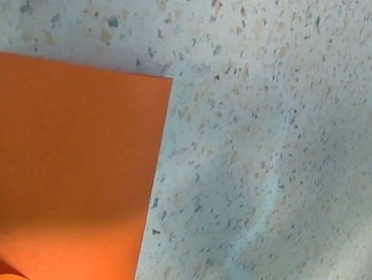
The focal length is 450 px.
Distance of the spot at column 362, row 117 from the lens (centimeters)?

About 27.0 cm.

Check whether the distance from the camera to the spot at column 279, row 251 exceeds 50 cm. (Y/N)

N

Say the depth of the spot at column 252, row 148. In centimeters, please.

Depth: 16.7 cm.

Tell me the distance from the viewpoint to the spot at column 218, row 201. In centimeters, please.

It's about 15.6 cm away.

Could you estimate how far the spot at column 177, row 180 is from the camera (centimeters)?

Approximately 13.1 cm.

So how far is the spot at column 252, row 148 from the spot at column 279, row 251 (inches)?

Straight line: 3.2 in.

